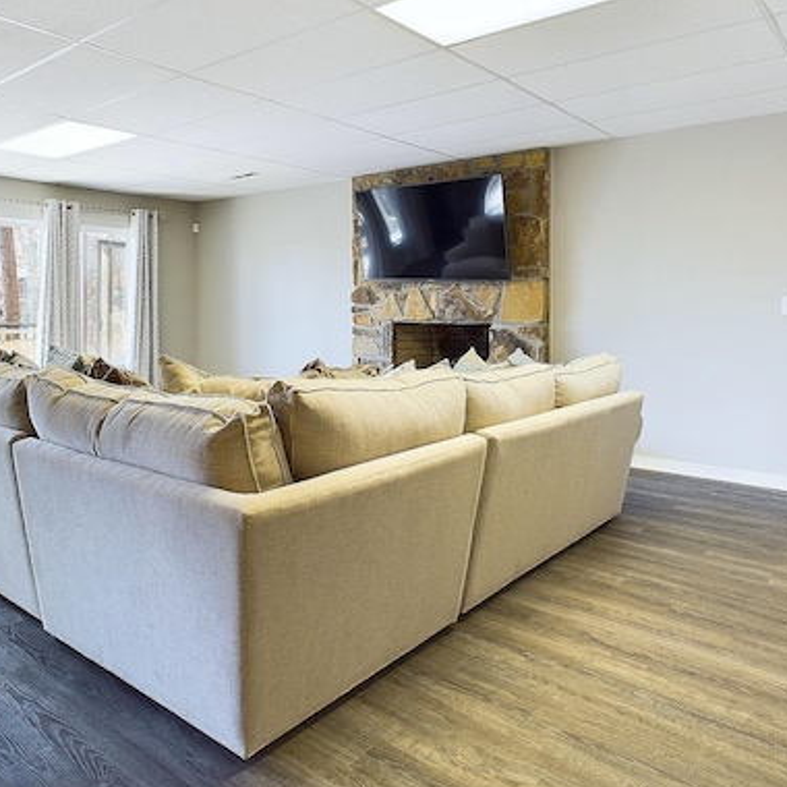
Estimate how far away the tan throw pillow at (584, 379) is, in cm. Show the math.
Endpoints: (555, 386), (621, 370)
Actual size ≈ 32.8 cm
Size in pixels = sqrt((621 - 555)^2 + (386 - 370)^2) = 68 px
Focal length ≈ 690 px
Distance from the camera = focal length * actual size / size in pixels = 690 * 32.8 / 68 = 332.8 cm
